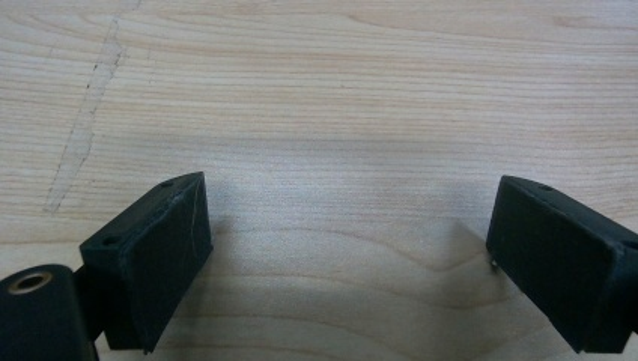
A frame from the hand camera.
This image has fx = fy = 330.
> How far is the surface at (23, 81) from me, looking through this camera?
Approximately 0.134 metres.
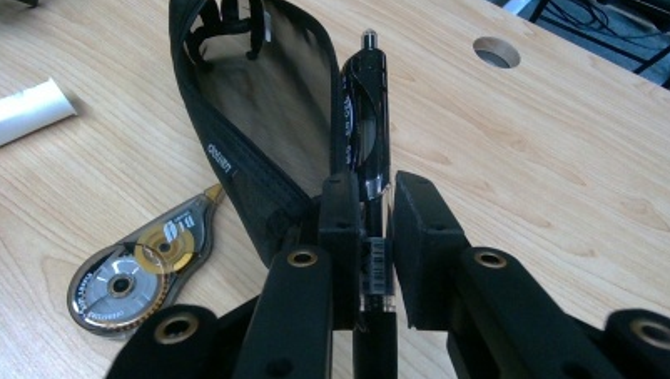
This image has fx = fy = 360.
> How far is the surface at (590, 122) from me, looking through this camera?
Approximately 0.328 metres.
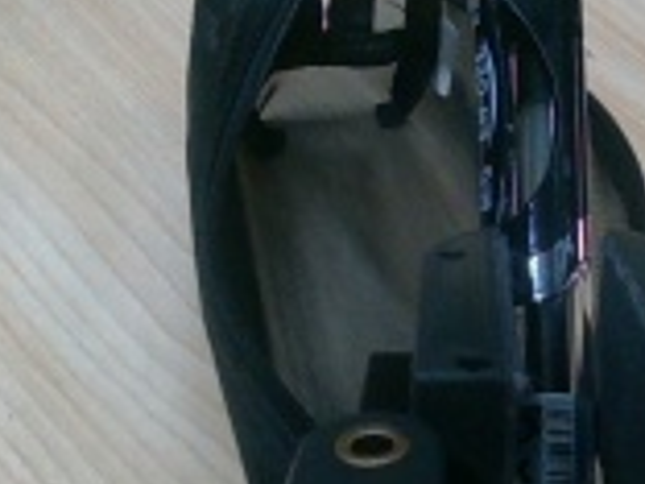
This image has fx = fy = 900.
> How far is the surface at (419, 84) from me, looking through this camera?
Approximately 0.271 metres.
